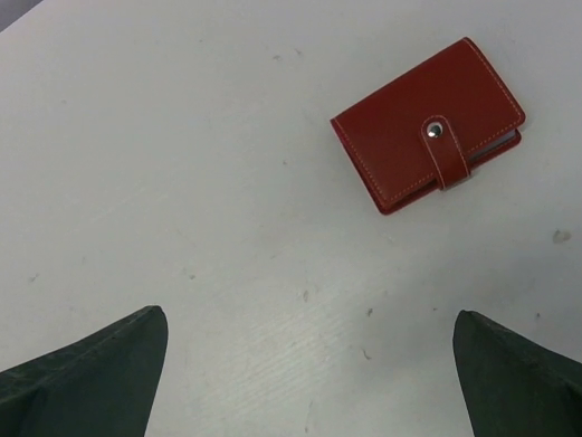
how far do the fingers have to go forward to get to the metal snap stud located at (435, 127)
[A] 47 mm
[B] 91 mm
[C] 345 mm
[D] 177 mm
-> [D]
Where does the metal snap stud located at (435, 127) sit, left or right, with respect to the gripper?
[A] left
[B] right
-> [B]
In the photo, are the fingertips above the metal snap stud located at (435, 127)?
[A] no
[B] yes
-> [A]
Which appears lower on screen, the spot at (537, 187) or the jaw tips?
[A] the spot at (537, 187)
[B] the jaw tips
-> [B]
